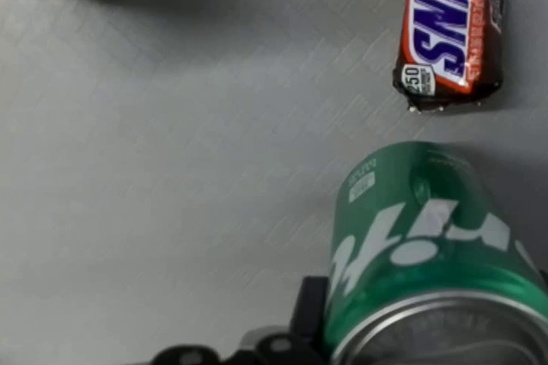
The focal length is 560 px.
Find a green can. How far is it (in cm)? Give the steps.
Position in the image: (449, 331)
Endpoints: (329, 292), (543, 282)
Size in pixels = √((543 - 329)² + (292 - 282)²) = 214 px
Actual size ≈ 5.1 cm
Depth = focal length × actual size / size in pixels = 560 × 5.1 / 214 = 13.3 cm
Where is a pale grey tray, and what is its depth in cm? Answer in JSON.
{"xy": [97, 152], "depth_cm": 23.2}
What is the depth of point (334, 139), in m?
0.216
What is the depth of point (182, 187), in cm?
23.3
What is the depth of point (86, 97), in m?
0.223
